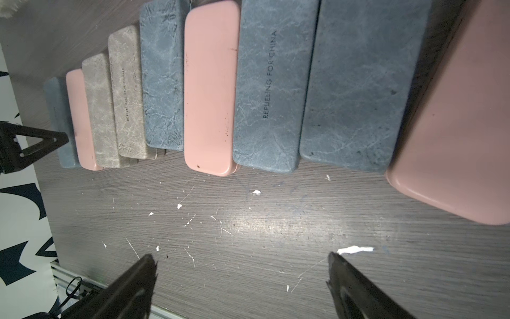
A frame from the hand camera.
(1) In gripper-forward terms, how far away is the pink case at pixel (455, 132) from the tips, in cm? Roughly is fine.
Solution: About 5 cm along the axis.
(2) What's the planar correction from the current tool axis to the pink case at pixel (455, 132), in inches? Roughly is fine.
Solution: It's 5 in right and 2 in up.
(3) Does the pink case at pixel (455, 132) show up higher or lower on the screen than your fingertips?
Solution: The pink case at pixel (455, 132) is higher in the photo.
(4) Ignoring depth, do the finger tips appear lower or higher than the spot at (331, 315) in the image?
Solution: In the image, the finger tips appear higher than the spot at (331, 315).
